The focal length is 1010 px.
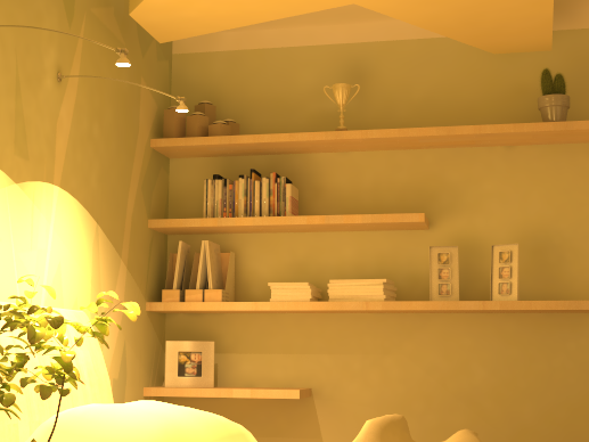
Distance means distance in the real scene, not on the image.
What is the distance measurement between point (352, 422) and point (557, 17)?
2.19m

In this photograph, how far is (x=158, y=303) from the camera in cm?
483

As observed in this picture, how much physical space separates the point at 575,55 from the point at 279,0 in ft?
5.35

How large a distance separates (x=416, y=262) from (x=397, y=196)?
34 centimetres

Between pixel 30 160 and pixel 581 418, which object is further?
pixel 581 418

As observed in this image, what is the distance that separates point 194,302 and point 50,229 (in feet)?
3.73

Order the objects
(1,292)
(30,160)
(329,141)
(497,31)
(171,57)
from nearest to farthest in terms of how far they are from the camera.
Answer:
1. (1,292)
2. (30,160)
3. (497,31)
4. (329,141)
5. (171,57)

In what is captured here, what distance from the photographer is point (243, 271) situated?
507 cm

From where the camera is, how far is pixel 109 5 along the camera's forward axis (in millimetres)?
4444

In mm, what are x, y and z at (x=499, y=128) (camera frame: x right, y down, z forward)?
(932, -424, 4615)

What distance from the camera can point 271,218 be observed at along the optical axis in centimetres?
477

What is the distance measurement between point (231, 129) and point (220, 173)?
257 mm

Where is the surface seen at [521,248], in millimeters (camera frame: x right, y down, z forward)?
(1071, 130, 4822)

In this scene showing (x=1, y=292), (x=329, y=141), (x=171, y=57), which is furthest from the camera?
(x=171, y=57)

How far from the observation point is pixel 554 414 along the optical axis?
15.4 feet

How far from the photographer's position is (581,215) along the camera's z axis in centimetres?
479

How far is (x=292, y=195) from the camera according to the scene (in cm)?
484

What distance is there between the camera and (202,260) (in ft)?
15.9

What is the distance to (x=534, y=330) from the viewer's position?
4.76 meters

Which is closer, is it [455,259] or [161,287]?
[455,259]

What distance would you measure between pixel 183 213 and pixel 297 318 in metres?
0.80

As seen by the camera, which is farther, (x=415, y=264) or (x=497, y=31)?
(x=415, y=264)

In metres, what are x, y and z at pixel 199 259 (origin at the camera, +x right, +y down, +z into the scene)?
(-0.46, 0.18, 4.86)
